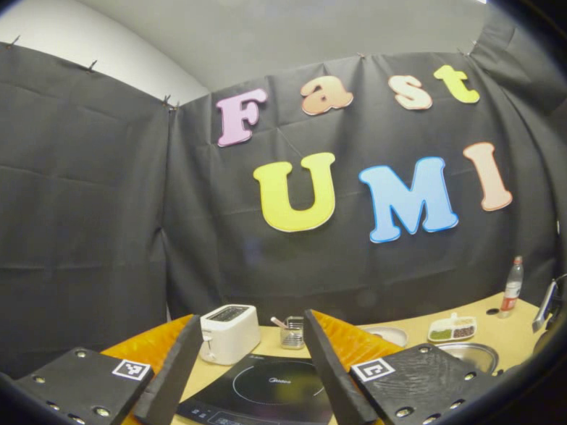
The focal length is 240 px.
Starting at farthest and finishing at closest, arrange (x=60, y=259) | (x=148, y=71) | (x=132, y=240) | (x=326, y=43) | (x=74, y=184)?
(x=326, y=43) → (x=148, y=71) → (x=132, y=240) → (x=74, y=184) → (x=60, y=259)

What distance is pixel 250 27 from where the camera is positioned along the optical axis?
1582 mm

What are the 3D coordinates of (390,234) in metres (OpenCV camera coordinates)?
(0.403, 0.098, 0.801)

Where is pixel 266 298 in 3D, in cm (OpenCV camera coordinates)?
(-6.4, 41.1, 91.0)

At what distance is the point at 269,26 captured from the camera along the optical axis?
62.36 inches

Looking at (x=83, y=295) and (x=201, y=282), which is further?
(x=201, y=282)

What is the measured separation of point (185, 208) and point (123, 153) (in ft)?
1.54

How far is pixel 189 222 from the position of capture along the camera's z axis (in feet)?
3.45

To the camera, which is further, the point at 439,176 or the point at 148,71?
the point at 148,71

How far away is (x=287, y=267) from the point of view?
90.1 centimetres

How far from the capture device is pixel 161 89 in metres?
1.65

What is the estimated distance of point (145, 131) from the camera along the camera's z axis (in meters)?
1.08

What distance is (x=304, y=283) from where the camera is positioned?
87.5cm

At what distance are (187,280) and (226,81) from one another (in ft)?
8.71

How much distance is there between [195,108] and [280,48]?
1570 mm

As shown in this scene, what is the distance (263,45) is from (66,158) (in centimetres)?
228.5

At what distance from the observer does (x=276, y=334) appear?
0.78m
